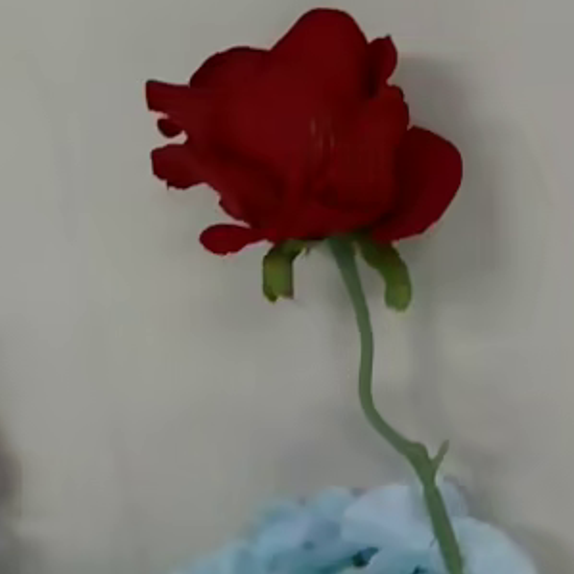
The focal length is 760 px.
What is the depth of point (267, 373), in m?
0.30
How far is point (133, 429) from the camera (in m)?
0.33
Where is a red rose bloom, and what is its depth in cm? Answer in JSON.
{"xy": [315, 131], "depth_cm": 21.2}
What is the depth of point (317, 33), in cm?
21.4
